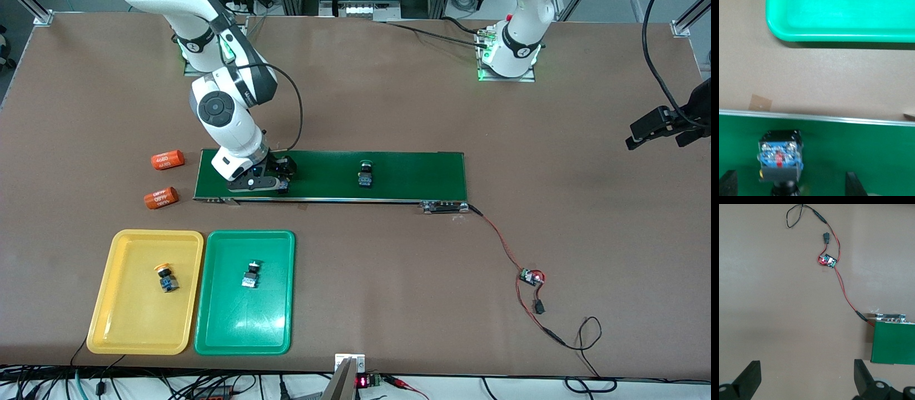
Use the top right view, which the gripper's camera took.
Sideways and up-down adjustment to point the claw at the belt @ (880, 156)? Report lengths in centimeters. Just the number. Positive means right and up.
Answer: [8.2, 1.4]
